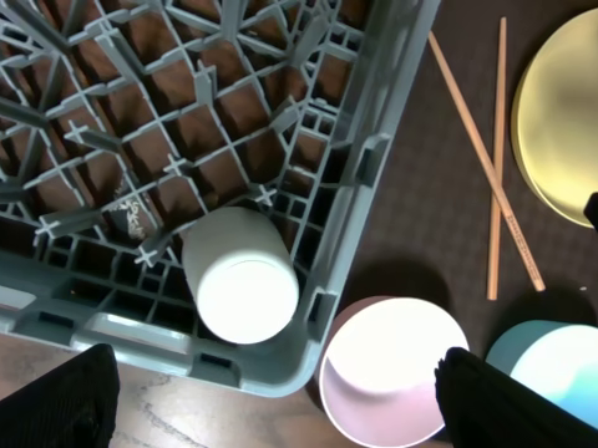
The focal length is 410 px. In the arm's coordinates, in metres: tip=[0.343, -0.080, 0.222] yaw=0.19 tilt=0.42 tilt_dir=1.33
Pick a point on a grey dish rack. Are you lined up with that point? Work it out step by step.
Grey dish rack: at (9, 266)
Going straight down, the gripper lands at: (235, 271)
Gap right in the image ≈ -0.142 m
Gap up in the image ≈ -0.008 m
Image right, in the arm's axes = (cos(yaw), sin(yaw)) = (cos(0.19), sin(0.19)) = (0.982, 0.189)
Image up, in the arm's axes = (-sin(yaw), cos(yaw)) = (-0.189, 0.982)
Move = gap right × image right + gap up × image up = -0.142 × (0.982, 0.189) + (-0.008) × (-0.189, 0.982) = (-0.138, -0.035) m
New position = tip + move = (0.343, -0.080) + (-0.138, -0.035) = (0.205, -0.115) m
Length of the move = √((-0.138)² + (-0.035)²) = 0.142 m
Lined up (within 0.02 m)? 0.142 ≥ 0.02, so no
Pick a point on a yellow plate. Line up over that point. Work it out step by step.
Yellow plate: at (593, 113)
Going straight down, the gripper lands at: (235, 271)
Gap right in the image ≈ 0.322 m
Gap up in the image ≈ 0.116 m
Image right, in the arm's axes = (cos(yaw), sin(yaw)) = (cos(0.19), sin(0.19)) = (0.982, 0.189)
Image up, in the arm's axes = (-sin(yaw), cos(yaw)) = (-0.189, 0.982)
Move = gap right × image right + gap up × image up = 0.322 × (0.982, 0.189) + 0.116 × (-0.189, 0.982) = (0.294, 0.175) m
New position = tip + move = (0.343, -0.080) + (0.294, 0.175) = (0.637, 0.095) m
Length of the move = √(0.294² + 0.175²) = 0.342 m
Lined up before moving (within 0.02 m)? 0.342 ≥ 0.02, so no
